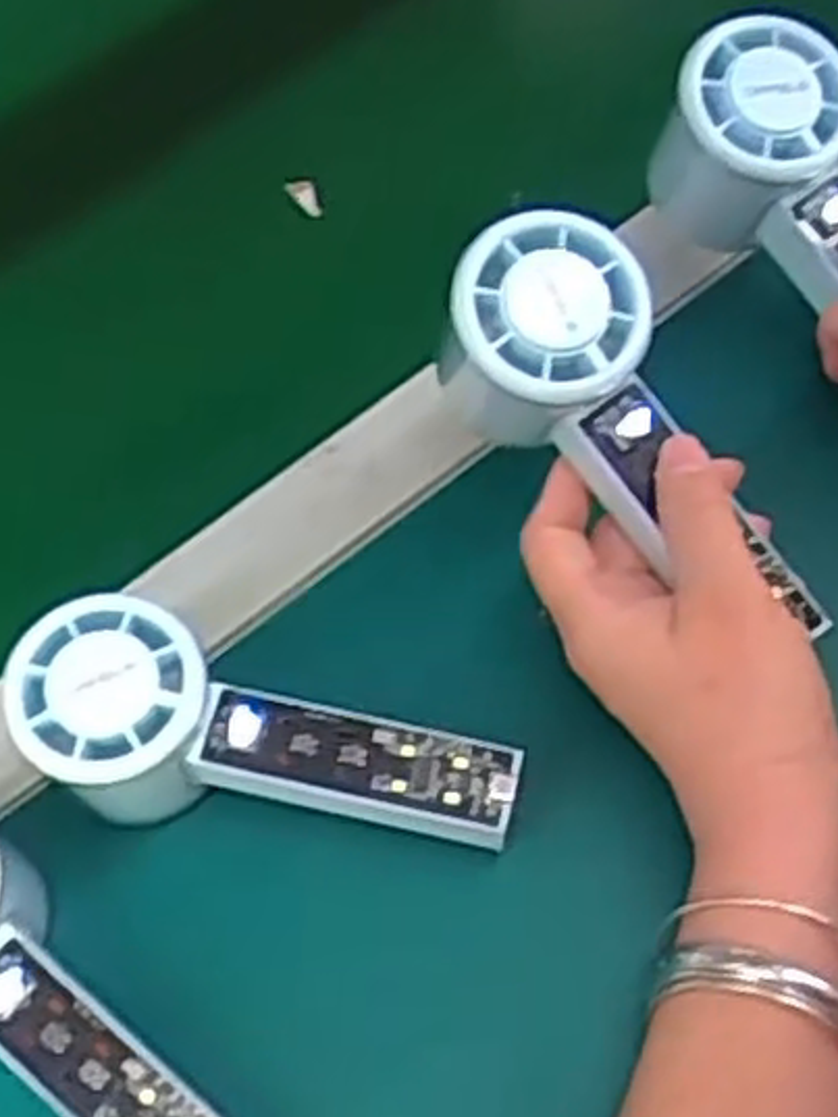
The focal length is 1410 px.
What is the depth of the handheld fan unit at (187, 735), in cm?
42.8
